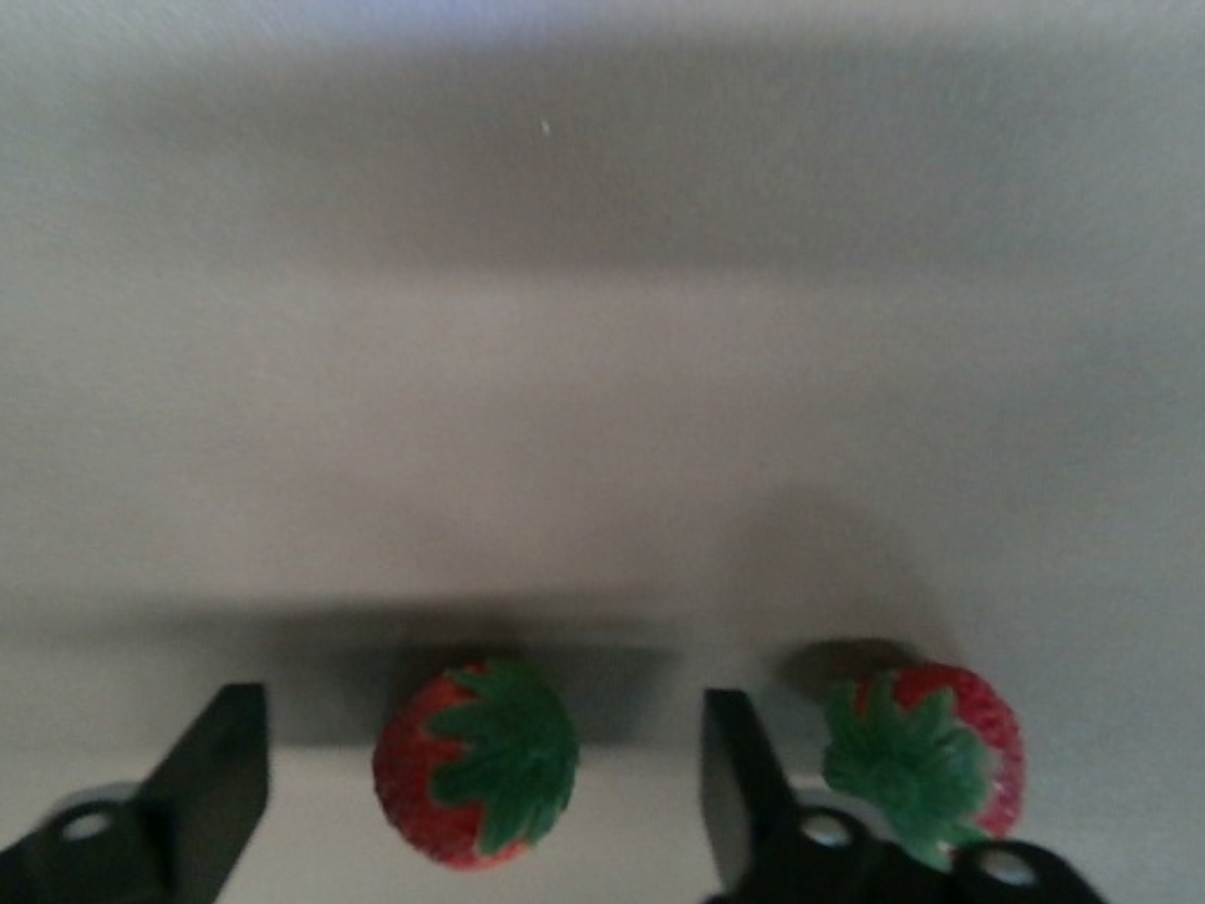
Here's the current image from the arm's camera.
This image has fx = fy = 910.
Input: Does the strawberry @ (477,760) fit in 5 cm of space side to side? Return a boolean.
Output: true
